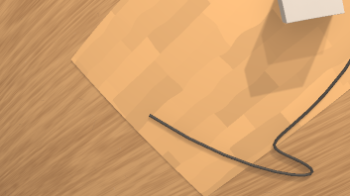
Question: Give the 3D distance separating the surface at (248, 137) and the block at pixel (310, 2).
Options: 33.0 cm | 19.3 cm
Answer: 19.3 cm

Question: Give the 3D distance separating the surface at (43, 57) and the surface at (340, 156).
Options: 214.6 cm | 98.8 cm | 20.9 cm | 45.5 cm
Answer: 45.5 cm

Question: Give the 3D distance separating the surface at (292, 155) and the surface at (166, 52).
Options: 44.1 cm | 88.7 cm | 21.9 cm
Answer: 21.9 cm

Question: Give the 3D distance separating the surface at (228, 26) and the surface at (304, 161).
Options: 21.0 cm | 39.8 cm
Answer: 21.0 cm

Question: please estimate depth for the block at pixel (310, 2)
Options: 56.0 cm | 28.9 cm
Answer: 28.9 cm

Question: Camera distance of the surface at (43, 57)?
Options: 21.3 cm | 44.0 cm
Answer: 44.0 cm

